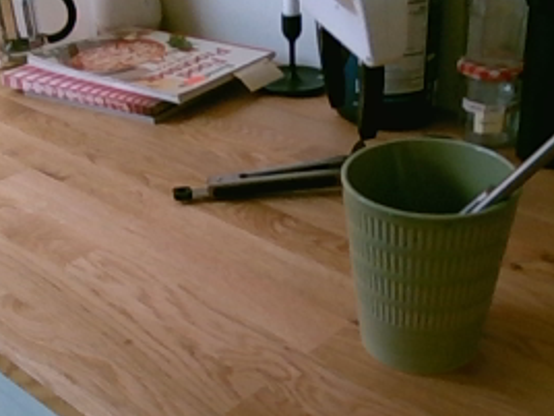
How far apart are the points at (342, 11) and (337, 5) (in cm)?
1.0
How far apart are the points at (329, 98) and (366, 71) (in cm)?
12.1
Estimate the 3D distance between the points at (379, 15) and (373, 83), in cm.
9.0
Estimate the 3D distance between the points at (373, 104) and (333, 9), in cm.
9.7
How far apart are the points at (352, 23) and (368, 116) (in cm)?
10.2
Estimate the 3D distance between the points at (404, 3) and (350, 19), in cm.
5.7
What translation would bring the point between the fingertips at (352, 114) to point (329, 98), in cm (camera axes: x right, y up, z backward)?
-2.4, 2.2, -2.5
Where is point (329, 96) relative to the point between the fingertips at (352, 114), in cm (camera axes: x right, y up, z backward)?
-2.4, 2.4, -2.4
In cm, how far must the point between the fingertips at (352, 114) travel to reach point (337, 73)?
5.1
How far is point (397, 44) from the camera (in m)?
0.717
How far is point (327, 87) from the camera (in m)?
0.873
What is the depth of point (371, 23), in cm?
69.9
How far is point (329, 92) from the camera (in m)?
0.876
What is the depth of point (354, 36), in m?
0.737
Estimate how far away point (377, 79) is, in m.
0.776
